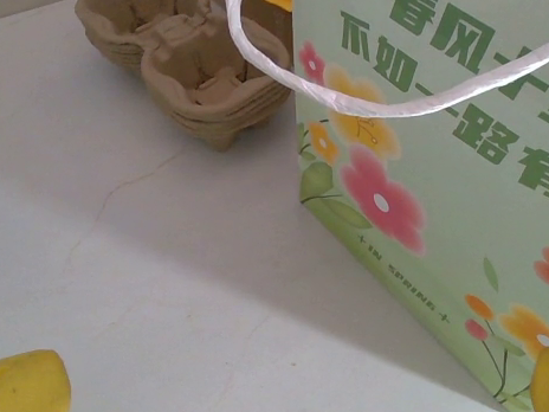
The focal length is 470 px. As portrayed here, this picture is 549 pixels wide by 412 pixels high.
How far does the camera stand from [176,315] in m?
0.322

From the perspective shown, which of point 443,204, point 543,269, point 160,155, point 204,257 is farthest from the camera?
point 160,155

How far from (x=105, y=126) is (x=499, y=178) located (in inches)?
13.86

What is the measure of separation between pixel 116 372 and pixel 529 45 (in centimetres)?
29.0

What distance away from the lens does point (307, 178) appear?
1.089ft

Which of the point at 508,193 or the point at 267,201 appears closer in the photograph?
the point at 508,193

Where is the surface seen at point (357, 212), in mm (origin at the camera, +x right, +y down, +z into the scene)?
(53, 4, 294)

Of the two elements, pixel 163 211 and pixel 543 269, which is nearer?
pixel 543 269

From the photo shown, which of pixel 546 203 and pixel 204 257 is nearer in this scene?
pixel 546 203

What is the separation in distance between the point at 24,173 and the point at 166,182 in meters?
0.123

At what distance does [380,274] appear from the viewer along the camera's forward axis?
1.049 feet

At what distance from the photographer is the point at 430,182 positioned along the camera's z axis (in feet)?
0.689

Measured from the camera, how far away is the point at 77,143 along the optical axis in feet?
1.356

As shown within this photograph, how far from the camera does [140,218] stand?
1.205 feet

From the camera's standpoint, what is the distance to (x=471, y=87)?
9.9cm

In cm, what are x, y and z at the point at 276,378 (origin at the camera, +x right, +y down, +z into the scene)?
(0.1, 10.9, 29.7)

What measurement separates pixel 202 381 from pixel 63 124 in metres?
0.269

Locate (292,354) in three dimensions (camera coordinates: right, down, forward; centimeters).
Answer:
(1.2, 9.7, 30.5)

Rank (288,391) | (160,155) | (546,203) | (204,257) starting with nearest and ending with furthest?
(546,203) < (288,391) < (204,257) < (160,155)

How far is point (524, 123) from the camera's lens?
0.147m

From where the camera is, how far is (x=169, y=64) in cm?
38.2

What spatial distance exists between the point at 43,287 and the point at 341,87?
0.256m
